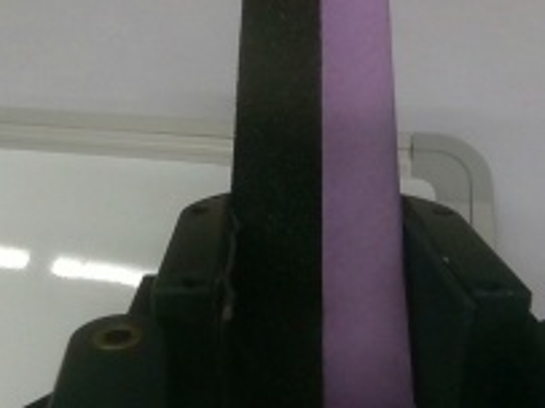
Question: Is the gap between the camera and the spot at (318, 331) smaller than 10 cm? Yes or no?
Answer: Yes

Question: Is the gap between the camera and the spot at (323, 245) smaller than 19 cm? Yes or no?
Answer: Yes

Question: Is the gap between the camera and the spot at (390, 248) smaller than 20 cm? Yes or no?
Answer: Yes

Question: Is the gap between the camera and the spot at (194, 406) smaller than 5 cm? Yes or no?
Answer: No

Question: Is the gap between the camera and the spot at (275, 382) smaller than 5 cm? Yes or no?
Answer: No

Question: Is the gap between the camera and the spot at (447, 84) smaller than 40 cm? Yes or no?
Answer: Yes

